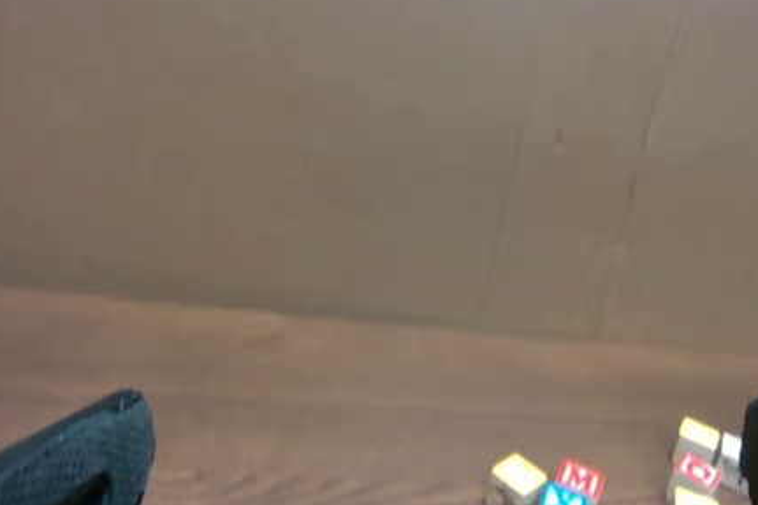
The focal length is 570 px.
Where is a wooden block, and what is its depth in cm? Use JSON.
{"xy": [516, 483], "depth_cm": 39.2}
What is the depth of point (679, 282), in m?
0.694
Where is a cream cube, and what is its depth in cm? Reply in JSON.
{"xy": [699, 439], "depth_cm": 47.5}
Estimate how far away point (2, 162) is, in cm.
57.5
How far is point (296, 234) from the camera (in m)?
0.624
